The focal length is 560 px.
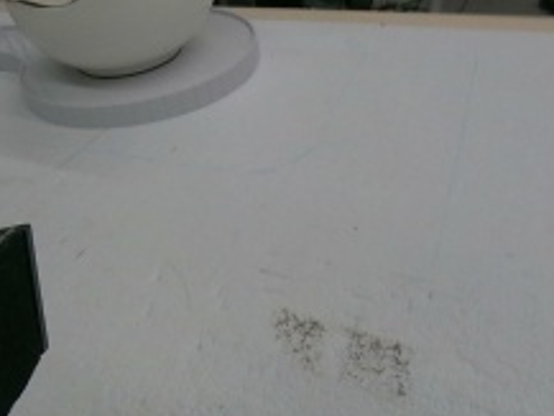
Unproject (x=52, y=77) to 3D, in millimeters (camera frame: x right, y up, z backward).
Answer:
(-152, 88, -368)

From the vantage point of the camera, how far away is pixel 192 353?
19.7cm

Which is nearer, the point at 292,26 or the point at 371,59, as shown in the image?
the point at 371,59

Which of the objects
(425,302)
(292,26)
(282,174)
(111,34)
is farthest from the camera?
(292,26)

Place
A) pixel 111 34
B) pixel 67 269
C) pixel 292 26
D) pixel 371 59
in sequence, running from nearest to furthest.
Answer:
pixel 67 269, pixel 111 34, pixel 371 59, pixel 292 26

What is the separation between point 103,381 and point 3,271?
0.12m

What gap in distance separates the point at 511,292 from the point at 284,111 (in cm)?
17.1

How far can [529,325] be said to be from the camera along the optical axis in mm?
197

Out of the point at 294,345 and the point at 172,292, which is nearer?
the point at 294,345

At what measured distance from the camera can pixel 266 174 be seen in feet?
0.92

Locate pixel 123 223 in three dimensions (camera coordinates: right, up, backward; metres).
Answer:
(-0.073, -0.007, -0.260)

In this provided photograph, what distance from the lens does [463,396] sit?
0.18 meters

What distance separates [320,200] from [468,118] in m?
0.10

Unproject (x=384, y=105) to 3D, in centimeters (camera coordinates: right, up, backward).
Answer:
(6.1, 5.9, -32.5)

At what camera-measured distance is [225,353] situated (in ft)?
0.64

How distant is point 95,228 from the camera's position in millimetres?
258

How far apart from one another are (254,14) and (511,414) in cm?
43.5

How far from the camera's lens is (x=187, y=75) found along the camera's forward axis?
0.35m

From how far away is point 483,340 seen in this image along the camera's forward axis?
193 millimetres

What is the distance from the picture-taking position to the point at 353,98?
1.101 ft

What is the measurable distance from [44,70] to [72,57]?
0.198 feet

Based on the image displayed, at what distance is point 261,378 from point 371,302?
0.05 meters

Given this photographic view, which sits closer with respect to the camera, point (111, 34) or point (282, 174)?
point (282, 174)
